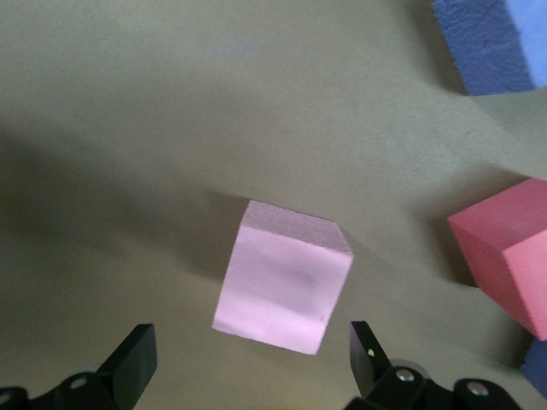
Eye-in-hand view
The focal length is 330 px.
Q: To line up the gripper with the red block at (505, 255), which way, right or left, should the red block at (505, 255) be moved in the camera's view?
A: left
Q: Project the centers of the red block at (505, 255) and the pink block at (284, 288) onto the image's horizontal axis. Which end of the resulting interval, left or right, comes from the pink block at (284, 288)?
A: left
